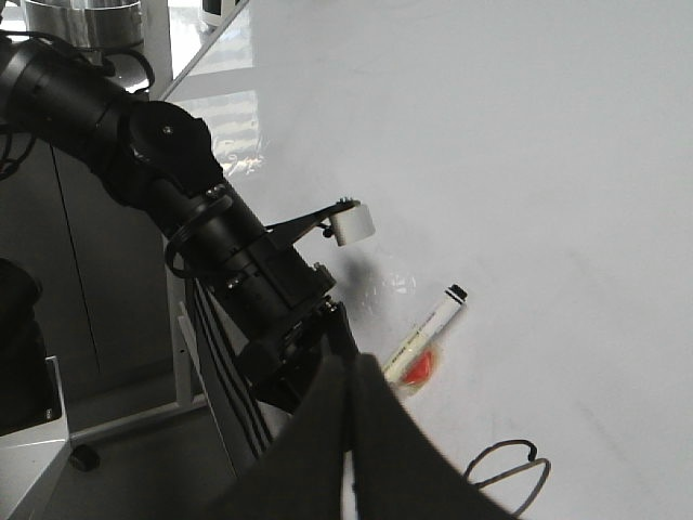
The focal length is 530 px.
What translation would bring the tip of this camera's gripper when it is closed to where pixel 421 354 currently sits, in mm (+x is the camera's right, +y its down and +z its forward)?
(50, 44, 261)

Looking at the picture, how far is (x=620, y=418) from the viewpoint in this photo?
0.298 meters

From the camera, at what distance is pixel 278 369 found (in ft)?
1.023

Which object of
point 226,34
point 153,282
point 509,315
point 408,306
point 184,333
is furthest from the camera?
point 153,282

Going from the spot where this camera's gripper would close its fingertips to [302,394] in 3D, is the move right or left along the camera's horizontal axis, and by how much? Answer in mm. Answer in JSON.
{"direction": "left", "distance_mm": 29}

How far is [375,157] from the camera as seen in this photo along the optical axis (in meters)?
0.485

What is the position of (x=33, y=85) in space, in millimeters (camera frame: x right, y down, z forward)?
(-187, -96, 315)

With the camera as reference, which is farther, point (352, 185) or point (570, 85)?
point (352, 185)

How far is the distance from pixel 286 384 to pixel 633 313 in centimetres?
21.0

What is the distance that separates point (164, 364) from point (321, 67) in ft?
3.499

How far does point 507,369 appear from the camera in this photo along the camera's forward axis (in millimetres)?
346

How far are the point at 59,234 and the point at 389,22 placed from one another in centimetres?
86.8

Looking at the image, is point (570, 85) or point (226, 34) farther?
point (226, 34)

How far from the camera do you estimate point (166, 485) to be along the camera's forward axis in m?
1.249

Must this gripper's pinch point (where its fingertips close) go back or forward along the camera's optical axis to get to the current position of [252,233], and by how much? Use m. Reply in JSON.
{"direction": "forward", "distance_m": 0.223}

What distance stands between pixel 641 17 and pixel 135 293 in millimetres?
1124

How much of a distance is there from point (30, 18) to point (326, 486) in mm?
357

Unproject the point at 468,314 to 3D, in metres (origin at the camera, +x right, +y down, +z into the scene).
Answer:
(0.084, 0.047, 0.377)

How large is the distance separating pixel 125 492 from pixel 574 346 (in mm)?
1221

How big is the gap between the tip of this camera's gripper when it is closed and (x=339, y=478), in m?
0.048

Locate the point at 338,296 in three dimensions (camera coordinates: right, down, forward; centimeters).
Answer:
(-1.1, 4.1, 45.6)

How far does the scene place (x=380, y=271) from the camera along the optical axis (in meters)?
0.439

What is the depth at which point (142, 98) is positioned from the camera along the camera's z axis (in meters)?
0.340

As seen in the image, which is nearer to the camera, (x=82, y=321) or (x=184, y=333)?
(x=184, y=333)

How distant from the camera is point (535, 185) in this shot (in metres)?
0.381

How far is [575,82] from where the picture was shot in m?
0.382

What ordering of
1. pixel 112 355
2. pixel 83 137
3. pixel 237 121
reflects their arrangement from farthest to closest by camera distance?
pixel 112 355
pixel 237 121
pixel 83 137
